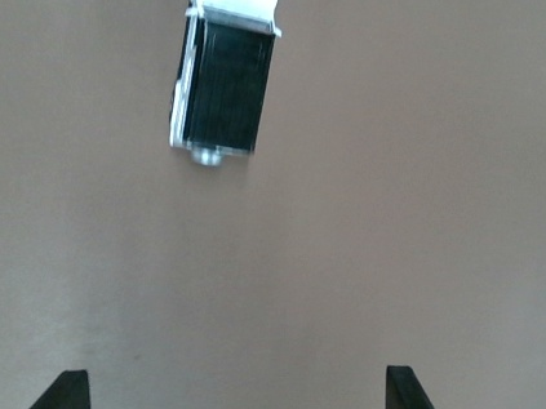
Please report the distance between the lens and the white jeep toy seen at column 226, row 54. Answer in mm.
283
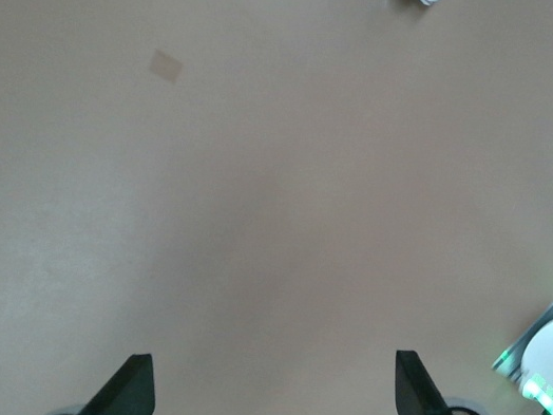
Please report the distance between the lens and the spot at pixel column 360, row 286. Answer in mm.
562
